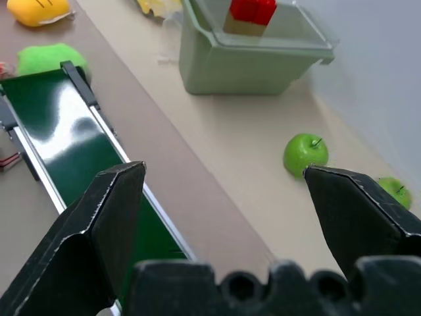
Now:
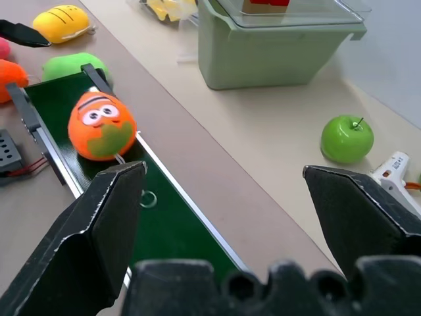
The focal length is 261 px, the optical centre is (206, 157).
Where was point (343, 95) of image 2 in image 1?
[310, 109]
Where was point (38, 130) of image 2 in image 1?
[15, 128]
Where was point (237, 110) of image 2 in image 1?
[211, 116]
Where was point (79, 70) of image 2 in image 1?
[58, 67]
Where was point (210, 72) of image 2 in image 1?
[189, 78]
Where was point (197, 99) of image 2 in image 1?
[174, 102]
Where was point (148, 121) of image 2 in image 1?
[124, 121]
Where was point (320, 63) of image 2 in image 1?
[292, 79]
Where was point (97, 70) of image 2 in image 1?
[77, 68]
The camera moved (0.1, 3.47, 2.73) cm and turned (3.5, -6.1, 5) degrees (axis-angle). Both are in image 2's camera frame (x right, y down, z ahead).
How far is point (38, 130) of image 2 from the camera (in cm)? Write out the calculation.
Match in image 1: (15, 128)
Lens distortion: small
Without the rotation = (15, 128) rotated by (-3.5, 6.1, -5) degrees = (54, 160)
Shift in y = 160 - 130 = 30 px
Pixels from centre = 160 - 157 = 3 px
Depth = (focal length * move down - pixels from centre * move ahead) / shift = (261 * 3.47 - 3 * 2.73) / 30 = (905.67 - 8.19) / 30 = 897.48 / 30 = 29.9 cm
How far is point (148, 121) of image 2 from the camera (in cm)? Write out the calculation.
Match in image 1: (124, 121)
Lens distortion: small
Without the rotation = (124, 121) rotated by (-3.5, 6.1, -5) degrees = (152, 144)
Shift in y = 144 - 121 = 23 px
Pixels from centre = 144 - 157 = -13 px
Depth = (focal length * move down - pixels from centre * move ahead) / shift = (261 * 3.47 - (-13) * 2.73) / 23 = (905.67 - (-35.49)) / 23 = 941.16 / 23 = 40.9 cm
